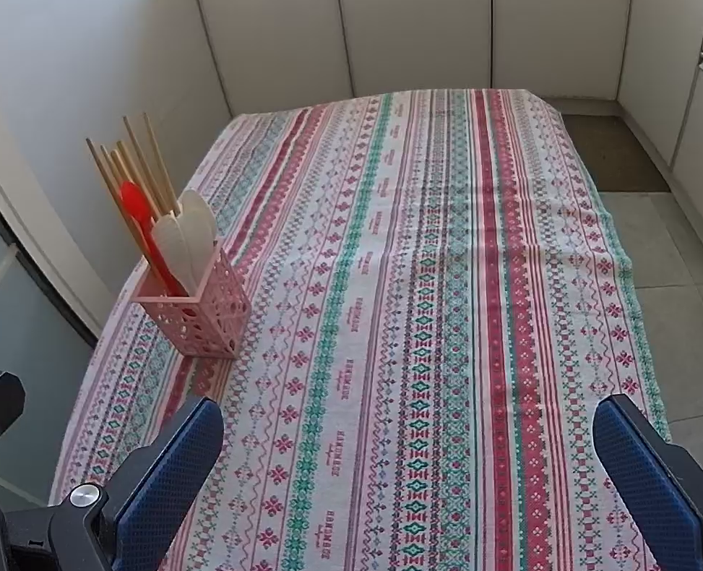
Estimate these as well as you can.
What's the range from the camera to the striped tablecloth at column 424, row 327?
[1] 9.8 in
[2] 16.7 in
[2]
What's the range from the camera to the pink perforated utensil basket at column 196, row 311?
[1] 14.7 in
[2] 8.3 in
[1]
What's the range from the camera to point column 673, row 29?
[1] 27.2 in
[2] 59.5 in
[1]
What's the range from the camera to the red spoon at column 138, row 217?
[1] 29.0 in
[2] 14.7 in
[2]
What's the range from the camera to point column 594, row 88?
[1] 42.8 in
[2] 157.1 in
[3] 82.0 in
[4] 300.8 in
[1]
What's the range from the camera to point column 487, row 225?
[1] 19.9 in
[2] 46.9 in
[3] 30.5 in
[1]
